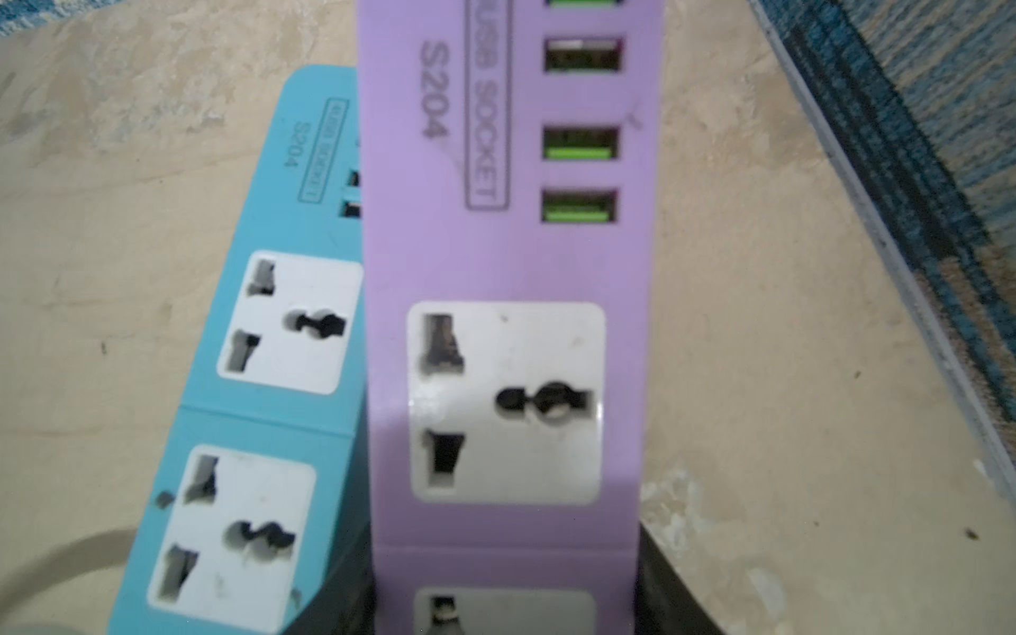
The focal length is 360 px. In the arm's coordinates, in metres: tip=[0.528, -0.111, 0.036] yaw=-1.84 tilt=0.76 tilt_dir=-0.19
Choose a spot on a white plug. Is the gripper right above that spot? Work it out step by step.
White plug: at (287, 336)
Going straight down, the gripper lands at: (508, 504)
Gap right in the picture ≈ -0.059 m
Gap up in the picture ≈ 0.043 m
Picture right, in the arm's axes = (cos(yaw), sin(yaw)) = (cos(-1.84), sin(-1.84)) = (-0.266, -0.964)
Picture up, in the arm's axes = (-sin(yaw), cos(yaw)) = (0.964, -0.266)
Move = gap right × picture right + gap up × picture up = -0.059 × (-0.266, -0.964) + 0.043 × (0.964, -0.266) = (0.057, 0.045) m
Target = tip + move = (0.528, -0.111) + (0.057, 0.045) = (0.585, -0.066) m
Distance to move = √(0.057² + 0.045²) = 0.073 m
Lined up (within 0.02 m)? 0.073 ≥ 0.02, so no
